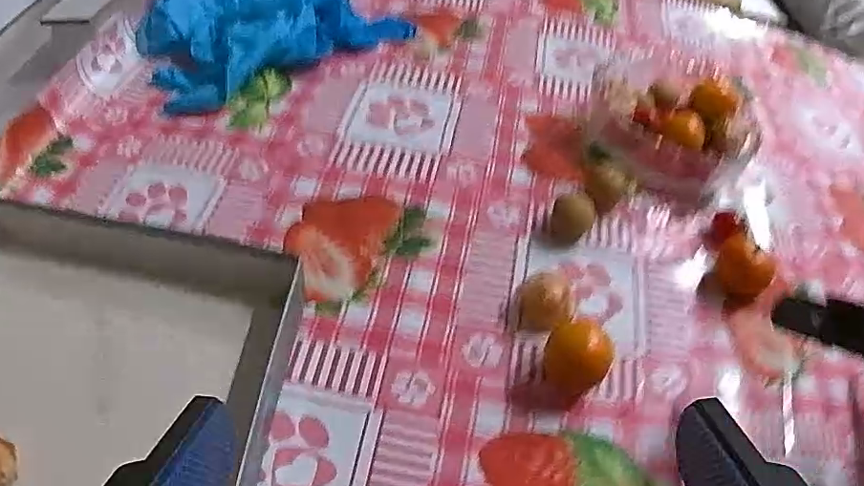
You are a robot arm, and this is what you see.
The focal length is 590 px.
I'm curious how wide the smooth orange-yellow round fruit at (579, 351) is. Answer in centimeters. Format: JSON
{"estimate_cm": 3}
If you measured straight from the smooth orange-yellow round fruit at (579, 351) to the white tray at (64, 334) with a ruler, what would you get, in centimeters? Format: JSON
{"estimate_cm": 26}
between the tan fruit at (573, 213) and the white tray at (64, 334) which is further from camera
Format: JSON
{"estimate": "tan fruit"}
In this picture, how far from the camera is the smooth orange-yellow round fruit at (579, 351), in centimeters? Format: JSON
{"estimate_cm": 26}
